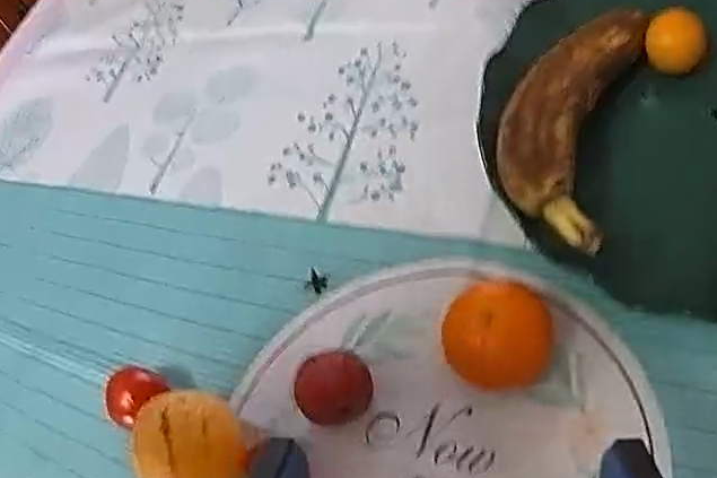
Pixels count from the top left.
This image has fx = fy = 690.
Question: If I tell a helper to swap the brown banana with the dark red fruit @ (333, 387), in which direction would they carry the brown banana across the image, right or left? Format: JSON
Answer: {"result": "left"}

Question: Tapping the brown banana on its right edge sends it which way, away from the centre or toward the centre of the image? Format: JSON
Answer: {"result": "toward the centre"}

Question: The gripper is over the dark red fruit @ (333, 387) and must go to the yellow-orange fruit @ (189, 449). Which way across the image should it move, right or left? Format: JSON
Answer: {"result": "left"}

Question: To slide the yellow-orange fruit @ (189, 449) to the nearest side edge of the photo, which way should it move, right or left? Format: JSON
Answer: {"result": "left"}

